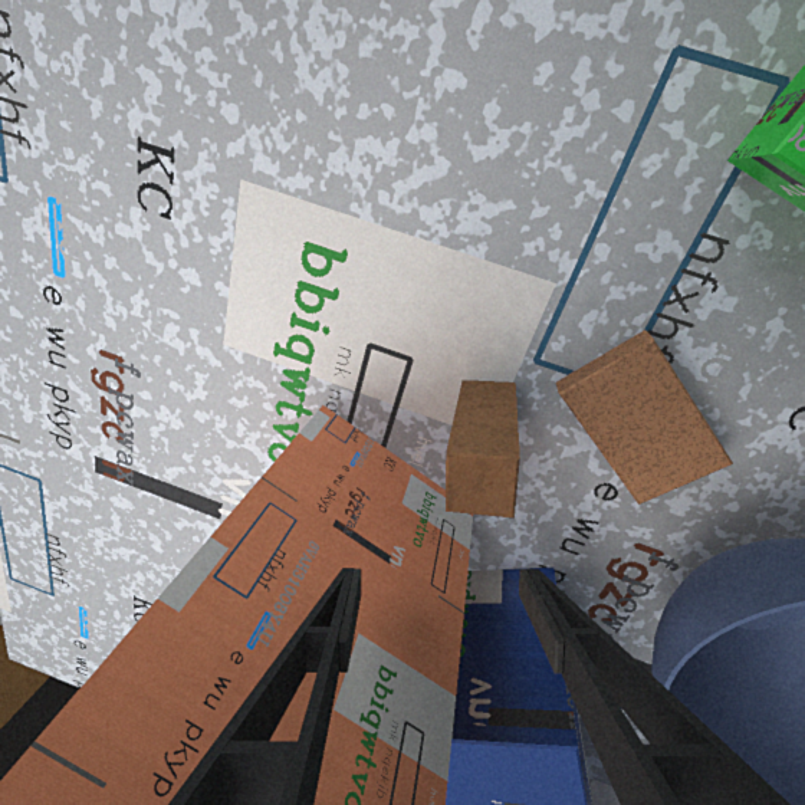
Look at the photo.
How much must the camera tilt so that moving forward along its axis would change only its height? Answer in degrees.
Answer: 27°.
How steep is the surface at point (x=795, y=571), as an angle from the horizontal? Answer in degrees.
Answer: 81°.
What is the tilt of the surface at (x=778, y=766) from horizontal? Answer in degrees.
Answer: 80°.
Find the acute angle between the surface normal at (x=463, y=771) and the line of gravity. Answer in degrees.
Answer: 0°.
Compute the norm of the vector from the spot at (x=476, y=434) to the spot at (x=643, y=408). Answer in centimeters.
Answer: 7cm.
